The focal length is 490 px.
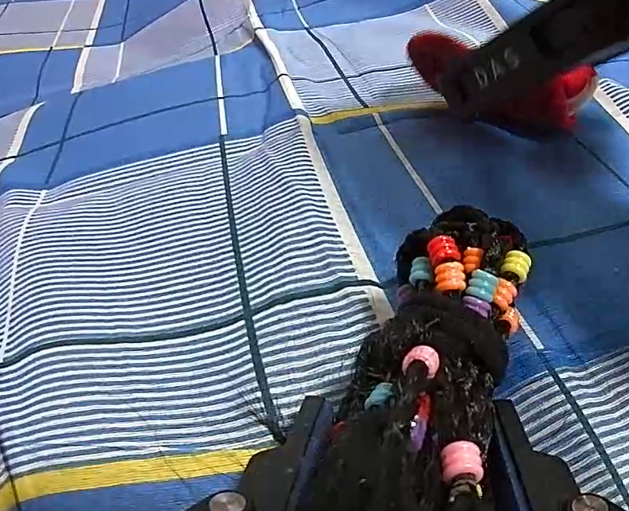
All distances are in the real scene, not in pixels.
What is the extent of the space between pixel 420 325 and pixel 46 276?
0.478 ft

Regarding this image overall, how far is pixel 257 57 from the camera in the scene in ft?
1.004

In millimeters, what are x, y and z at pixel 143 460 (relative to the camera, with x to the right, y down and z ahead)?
(-48, 53, 118)

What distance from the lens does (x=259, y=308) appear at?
0.506 feet

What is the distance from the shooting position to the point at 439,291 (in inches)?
4.63

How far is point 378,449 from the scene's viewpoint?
0.081 meters

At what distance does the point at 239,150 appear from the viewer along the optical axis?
0.224 metres

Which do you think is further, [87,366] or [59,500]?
[87,366]

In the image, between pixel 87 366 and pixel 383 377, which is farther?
pixel 87 366

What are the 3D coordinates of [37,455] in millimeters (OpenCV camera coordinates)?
(-83, 55, 117)

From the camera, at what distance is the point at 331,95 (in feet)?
0.843

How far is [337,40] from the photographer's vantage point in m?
0.321

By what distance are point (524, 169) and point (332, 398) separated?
0.446 feet

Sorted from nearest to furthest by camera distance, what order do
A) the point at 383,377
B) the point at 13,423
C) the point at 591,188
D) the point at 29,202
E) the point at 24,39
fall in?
the point at 383,377, the point at 13,423, the point at 591,188, the point at 29,202, the point at 24,39

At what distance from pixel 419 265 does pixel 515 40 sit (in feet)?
0.237

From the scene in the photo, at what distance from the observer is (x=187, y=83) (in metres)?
0.287

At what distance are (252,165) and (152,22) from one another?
1.139 ft

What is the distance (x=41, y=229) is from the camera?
0.196m

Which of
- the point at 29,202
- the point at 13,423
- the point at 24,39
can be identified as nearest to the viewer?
the point at 13,423

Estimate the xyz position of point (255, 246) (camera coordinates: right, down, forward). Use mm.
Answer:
(-21, -3, 175)

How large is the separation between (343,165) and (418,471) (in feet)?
0.493

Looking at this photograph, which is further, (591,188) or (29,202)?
(29,202)

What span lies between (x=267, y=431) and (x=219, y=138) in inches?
6.06
